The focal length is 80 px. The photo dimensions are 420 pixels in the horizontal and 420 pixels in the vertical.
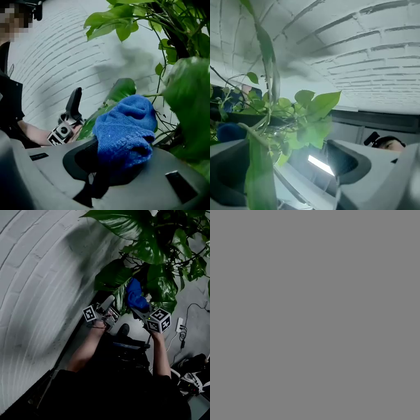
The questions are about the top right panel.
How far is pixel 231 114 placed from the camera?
10.39 inches

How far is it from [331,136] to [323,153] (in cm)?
90.2

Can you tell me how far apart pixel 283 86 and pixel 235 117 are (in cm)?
57.3

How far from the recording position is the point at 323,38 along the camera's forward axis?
0.732 ft

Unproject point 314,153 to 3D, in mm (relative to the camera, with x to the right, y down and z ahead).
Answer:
(49, 1765, 2908)

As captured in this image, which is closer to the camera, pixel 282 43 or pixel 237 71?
pixel 282 43

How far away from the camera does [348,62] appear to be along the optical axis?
33.9 cm

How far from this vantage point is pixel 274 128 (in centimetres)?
45.2

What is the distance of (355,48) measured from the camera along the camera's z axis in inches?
9.77

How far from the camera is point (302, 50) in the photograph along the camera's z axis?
11.17 inches

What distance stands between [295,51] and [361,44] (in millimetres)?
234

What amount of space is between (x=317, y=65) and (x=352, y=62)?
0.511ft

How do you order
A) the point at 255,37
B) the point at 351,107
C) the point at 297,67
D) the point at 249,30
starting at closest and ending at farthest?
the point at 249,30 → the point at 255,37 → the point at 297,67 → the point at 351,107

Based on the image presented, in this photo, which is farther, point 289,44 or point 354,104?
point 354,104

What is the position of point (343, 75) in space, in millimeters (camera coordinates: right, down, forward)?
(166, -161, 464)

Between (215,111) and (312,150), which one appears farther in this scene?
(312,150)

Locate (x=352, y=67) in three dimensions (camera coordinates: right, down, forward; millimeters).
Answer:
(181, -167, 372)

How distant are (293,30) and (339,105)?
1.75 metres

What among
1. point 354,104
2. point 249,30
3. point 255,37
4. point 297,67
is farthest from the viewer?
point 354,104

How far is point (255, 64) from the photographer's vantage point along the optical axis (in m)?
0.38

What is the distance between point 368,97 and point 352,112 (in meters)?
1.71

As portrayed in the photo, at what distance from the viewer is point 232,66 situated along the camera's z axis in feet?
1.23

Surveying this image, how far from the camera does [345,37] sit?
211mm
